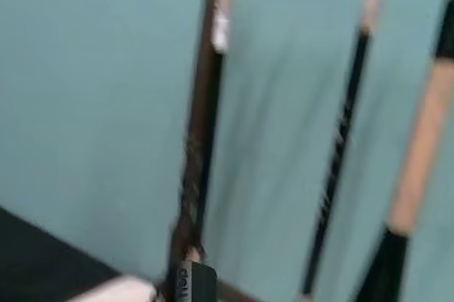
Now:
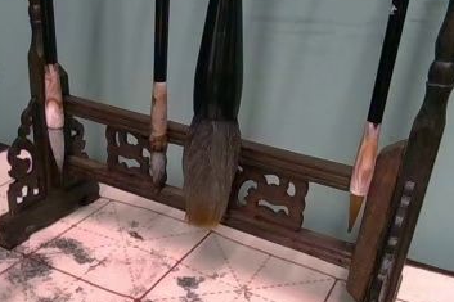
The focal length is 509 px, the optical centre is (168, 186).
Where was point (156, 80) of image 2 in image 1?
[302, 293]
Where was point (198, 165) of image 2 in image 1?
out of view
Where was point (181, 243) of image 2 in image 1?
out of view
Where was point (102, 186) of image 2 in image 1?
out of view
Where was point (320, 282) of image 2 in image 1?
out of view
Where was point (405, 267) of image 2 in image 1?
out of view
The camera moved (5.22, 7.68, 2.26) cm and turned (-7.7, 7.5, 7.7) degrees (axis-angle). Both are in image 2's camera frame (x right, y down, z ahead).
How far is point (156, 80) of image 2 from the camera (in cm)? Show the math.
In image 1: (302, 293)
Lens distortion: small
With the camera's turn undone = (302, 293) rotated by (7.7, -7.5, -7.7) degrees = (239, 208)
Disparity in y = 208 - 80 = 128 px
Pixels from centre = 208 - 186 = 22 px
Depth = (focal length * move down - pixels from centre * move ahead) / disparity = (509 * 7.68 - 22 * 2.26) / 128 = (3909.12 - 49.72) / 128 = 3859.4 / 128 = 30.2 cm
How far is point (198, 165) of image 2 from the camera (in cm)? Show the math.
In image 1: out of view, so can't triangulate
Depth: about 27.8 cm
